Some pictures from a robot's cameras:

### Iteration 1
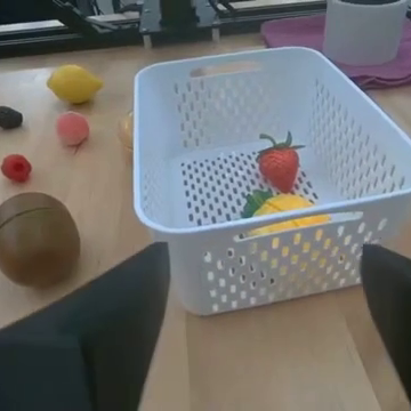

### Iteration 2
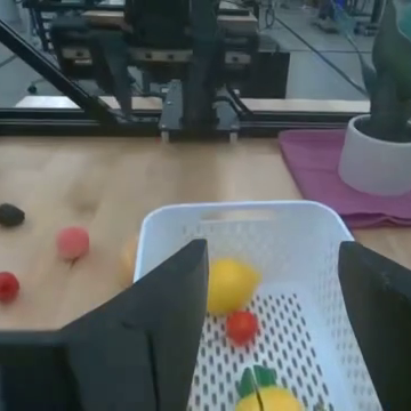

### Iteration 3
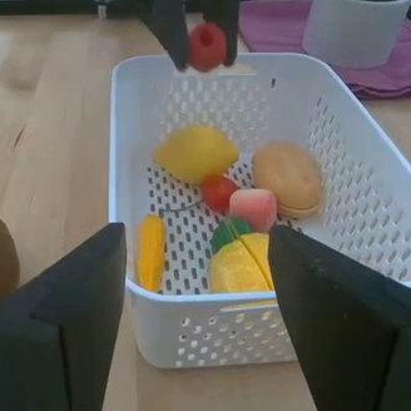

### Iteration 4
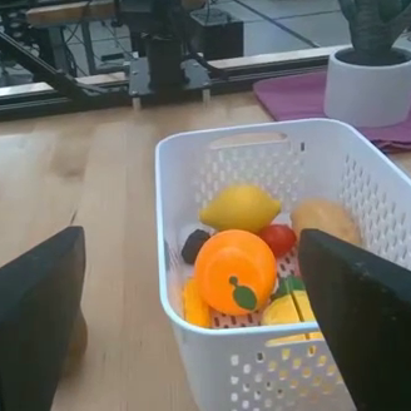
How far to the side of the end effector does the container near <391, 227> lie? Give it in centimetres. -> right: 13.7 cm
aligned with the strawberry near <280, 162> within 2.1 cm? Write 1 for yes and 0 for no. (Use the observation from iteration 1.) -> 0
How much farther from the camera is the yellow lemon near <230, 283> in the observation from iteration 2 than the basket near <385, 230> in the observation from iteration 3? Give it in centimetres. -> 7.1 cm
